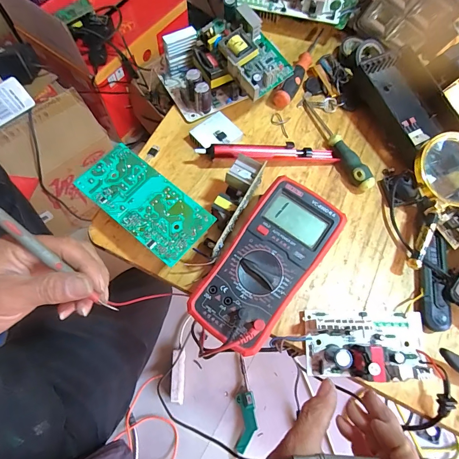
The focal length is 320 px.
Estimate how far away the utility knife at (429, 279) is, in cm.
36.5
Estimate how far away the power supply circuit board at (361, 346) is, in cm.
33.1
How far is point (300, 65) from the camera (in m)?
0.46
